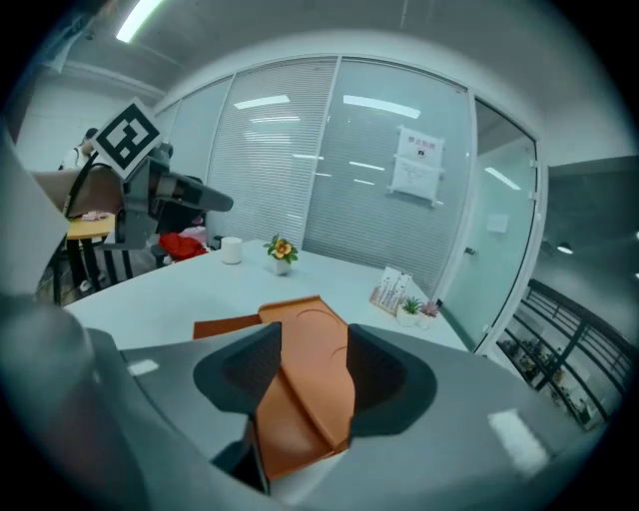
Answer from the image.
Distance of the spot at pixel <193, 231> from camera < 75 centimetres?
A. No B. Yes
A
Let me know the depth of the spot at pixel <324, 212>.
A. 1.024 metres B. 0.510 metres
A
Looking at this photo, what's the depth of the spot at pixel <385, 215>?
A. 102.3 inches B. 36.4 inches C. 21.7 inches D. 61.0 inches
B
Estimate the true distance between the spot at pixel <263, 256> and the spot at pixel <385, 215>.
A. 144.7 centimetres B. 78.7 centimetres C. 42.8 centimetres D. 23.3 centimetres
B
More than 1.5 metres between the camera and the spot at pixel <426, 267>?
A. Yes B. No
B
